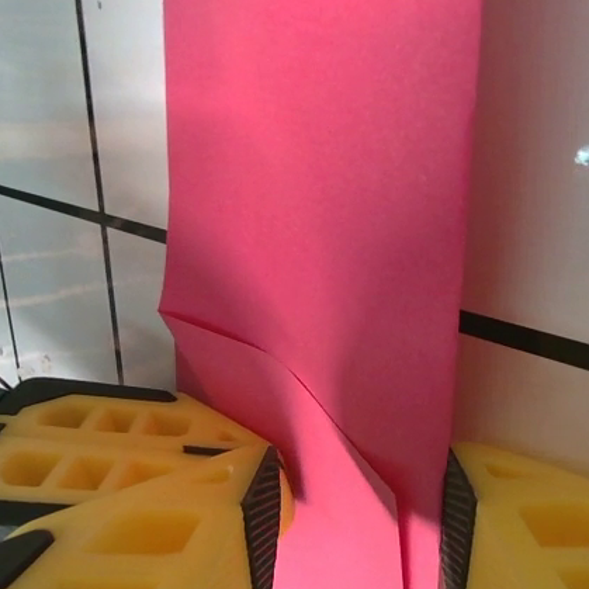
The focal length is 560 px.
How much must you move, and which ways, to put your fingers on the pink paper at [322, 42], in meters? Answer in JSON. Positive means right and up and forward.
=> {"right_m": -0.006, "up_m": 0.064, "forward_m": 0.036}
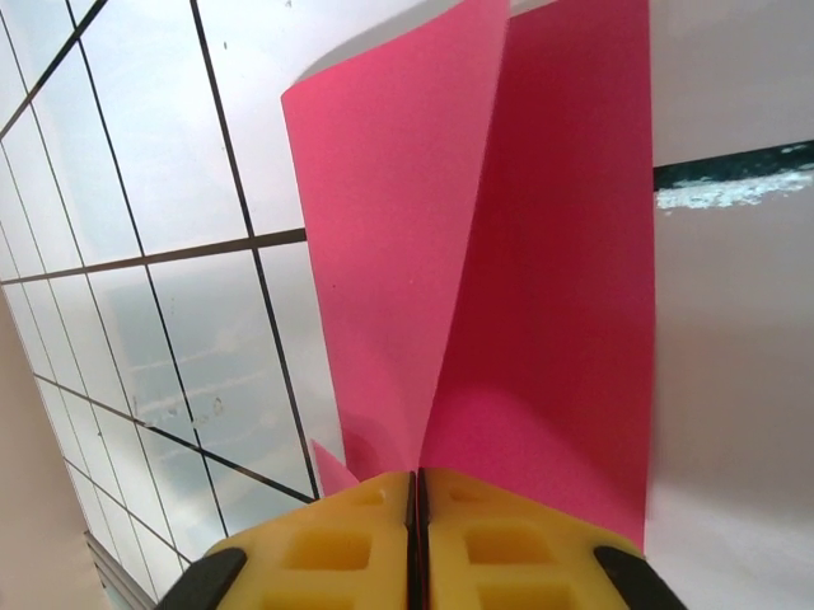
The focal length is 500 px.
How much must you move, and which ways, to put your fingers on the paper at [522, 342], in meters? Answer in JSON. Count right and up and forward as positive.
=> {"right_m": 0.022, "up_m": 0.019, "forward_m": 0.023}
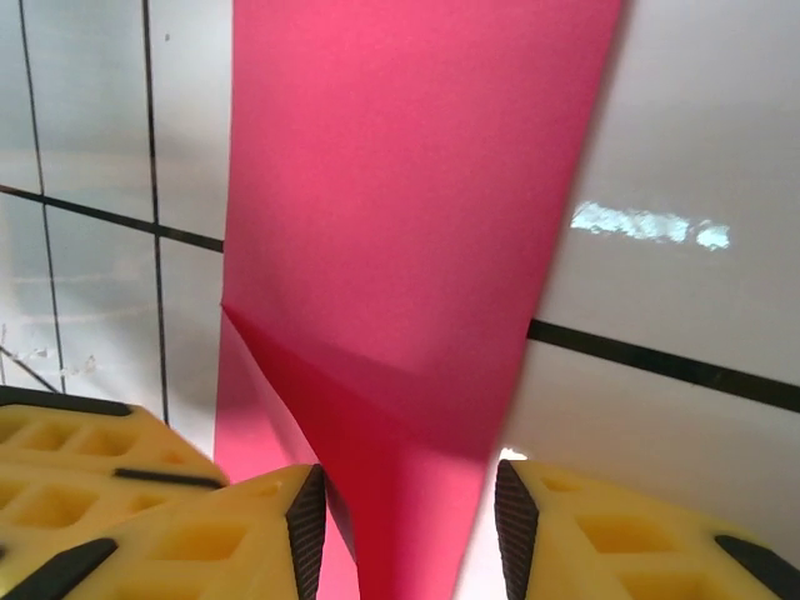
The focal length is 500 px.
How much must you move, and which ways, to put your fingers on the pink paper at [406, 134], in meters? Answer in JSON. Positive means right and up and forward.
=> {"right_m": -0.001, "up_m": 0.059, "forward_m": 0.037}
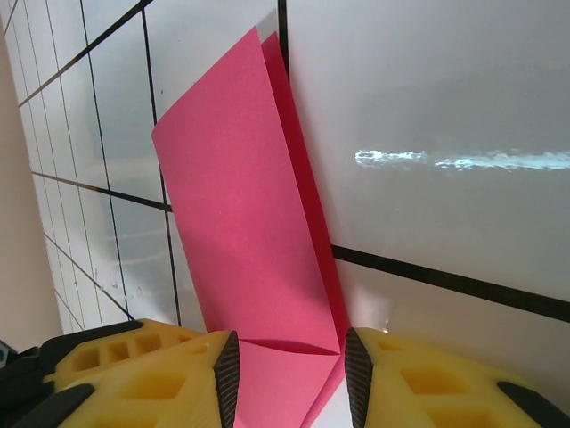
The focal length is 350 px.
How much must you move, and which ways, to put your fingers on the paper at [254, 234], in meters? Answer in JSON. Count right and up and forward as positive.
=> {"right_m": -0.013, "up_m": 0.009, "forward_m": 0.045}
